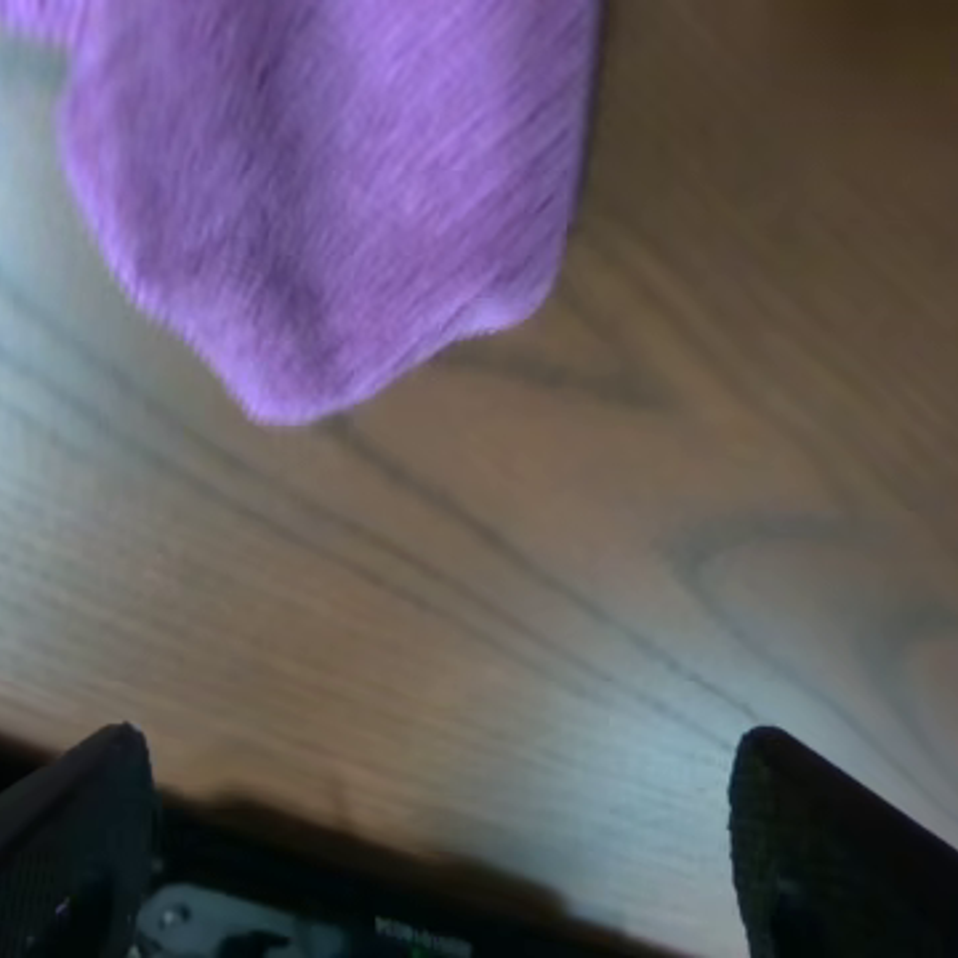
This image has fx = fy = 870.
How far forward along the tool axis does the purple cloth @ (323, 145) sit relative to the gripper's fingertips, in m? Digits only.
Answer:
0.111
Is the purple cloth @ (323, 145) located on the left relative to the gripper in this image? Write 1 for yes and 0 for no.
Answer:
1
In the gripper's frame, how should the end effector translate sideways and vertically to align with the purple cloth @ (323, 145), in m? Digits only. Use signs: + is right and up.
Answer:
(-0.022, 0.060)
